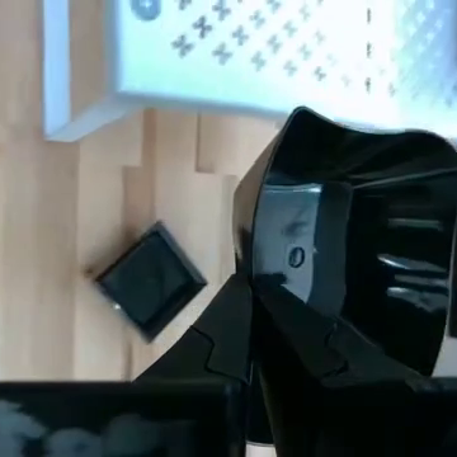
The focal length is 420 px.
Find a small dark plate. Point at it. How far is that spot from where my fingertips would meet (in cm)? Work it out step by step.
Where the fingertips would meet: at (260, 296), depth ~ 10.9 cm
Small dark plate: at (152, 279), depth ~ 29.8 cm
Forward = object depth - fingertip depth = 29.8 - 10.9 = 18.9 cm
Right of the fingertips ~ -5.9 cm
Down from the fingertips ~ 2.0 cm
Straight-line distance = sqrt(forward**2 + right**2 + down**2) = sqrt(18.9**2 + (-5.9)**2 + 2.0**2) = 19.9 cm
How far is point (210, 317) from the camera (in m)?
0.078
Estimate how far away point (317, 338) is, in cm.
7.0
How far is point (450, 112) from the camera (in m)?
0.225
